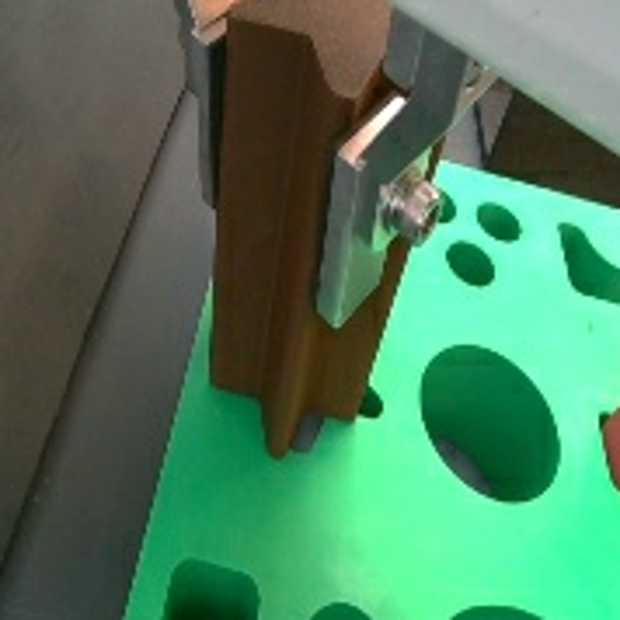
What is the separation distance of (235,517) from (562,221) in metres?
0.20

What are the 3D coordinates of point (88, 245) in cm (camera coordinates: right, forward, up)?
(-10.8, 25.8, 2.4)

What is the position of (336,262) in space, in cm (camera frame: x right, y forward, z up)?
(0.6, 13.5, 0.8)

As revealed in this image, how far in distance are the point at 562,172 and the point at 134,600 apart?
338 mm

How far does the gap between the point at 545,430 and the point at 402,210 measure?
5.11 inches

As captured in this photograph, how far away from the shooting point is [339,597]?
0.16 meters

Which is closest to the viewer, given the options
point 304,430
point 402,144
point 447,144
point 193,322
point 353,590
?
point 402,144

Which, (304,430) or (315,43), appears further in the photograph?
(304,430)

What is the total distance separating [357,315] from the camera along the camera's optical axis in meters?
0.16

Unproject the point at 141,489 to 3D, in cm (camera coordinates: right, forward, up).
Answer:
(-7.1, 22.0, -5.6)

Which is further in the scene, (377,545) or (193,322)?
(193,322)

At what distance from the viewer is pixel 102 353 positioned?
0.821ft

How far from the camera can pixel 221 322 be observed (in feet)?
0.56

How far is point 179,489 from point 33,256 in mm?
116

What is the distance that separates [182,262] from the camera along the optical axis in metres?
0.29

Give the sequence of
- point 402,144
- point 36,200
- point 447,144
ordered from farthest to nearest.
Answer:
point 447,144
point 36,200
point 402,144

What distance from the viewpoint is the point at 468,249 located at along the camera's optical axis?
0.26 meters

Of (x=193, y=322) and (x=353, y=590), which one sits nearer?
(x=353, y=590)

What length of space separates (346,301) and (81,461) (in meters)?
0.14

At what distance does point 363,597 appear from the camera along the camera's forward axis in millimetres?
164

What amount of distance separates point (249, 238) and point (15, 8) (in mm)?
181

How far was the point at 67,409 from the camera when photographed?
23.1cm

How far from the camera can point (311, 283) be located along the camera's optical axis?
5.68 inches
